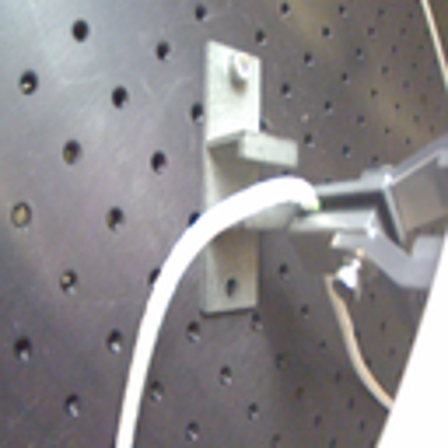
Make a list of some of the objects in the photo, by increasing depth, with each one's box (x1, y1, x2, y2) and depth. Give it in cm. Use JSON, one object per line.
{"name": "metal bracket", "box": [203, 42, 298, 315], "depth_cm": 13.8}
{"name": "metal screw", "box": [231, 52, 252, 88], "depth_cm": 15.2}

